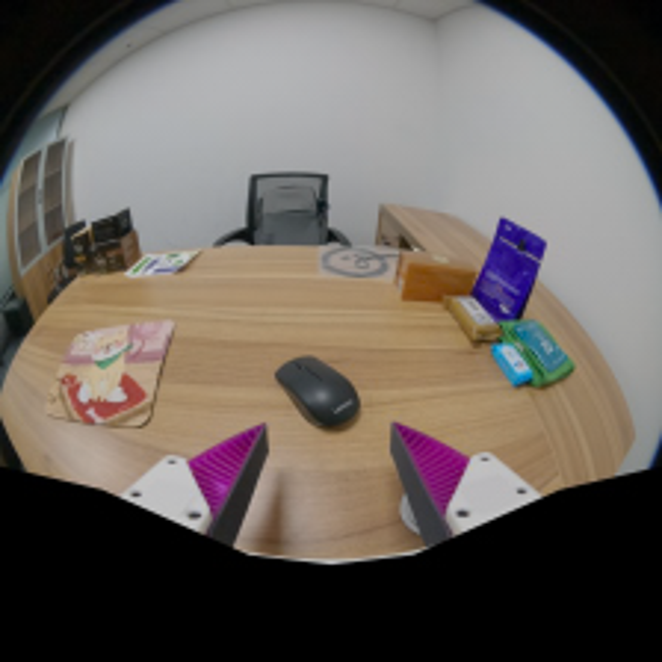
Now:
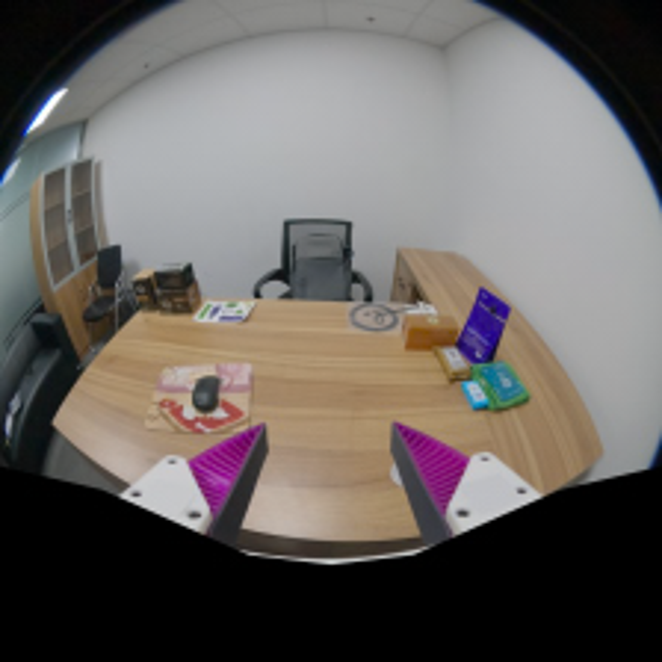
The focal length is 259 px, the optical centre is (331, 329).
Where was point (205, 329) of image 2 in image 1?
[133, 284]
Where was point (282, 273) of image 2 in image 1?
[247, 232]
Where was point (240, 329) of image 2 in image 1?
[174, 280]
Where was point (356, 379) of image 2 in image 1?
[329, 340]
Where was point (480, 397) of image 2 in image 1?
[521, 367]
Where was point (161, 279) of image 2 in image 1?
[97, 231]
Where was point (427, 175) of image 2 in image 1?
[413, 134]
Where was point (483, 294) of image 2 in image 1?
[505, 226]
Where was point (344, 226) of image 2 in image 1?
[319, 178]
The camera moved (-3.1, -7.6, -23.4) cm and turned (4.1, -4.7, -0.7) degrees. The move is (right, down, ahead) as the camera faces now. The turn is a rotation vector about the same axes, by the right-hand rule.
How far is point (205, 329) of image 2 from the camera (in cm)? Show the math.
Match in image 1: (133, 284)
Lens distortion: too large to triangulate
Depth ≈ 75.3 cm
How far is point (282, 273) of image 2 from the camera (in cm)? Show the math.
Match in image 1: (247, 232)
Lens distortion: too large to triangulate
Depth ≈ 152.8 cm
